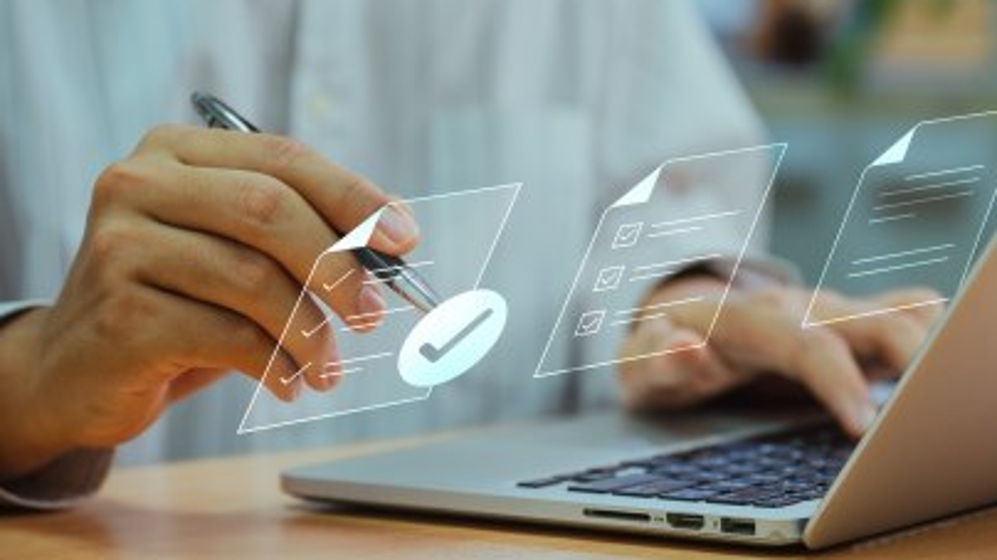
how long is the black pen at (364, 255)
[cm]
12.7 centimetres
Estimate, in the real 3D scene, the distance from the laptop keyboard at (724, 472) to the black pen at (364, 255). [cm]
18.7 centimetres
